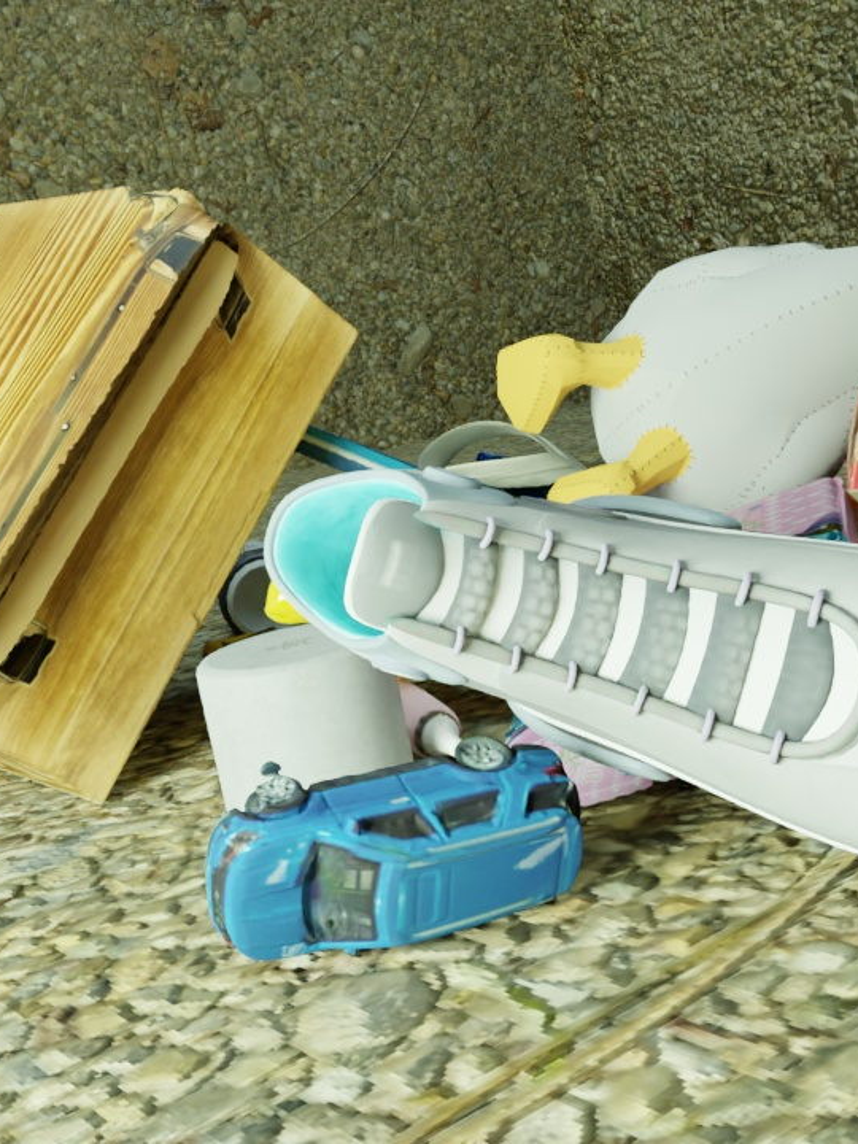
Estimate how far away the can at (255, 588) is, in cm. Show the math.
Endpoints: (251, 541), (296, 624)
Actual size ≈ 6.8 cm
Size in the image = √((296 − 251)² + (624 − 541)²) = 94 px
Focal length ≈ 1460 px
Depth = focal length × actual size ÷ size in the image = 1460 × 6.8 ÷ 94 = 105.6 cm
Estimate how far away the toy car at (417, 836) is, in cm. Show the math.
Endpoints: (205, 874), (582, 828)
Actual size ≈ 11.5 cm
Size in the image = √((582 − 205)² + (874 − 828)²) = 380 px
Depth = focal length × actual size ÷ size in the image = 1460 × 11.5 ÷ 380 = 44.2 cm
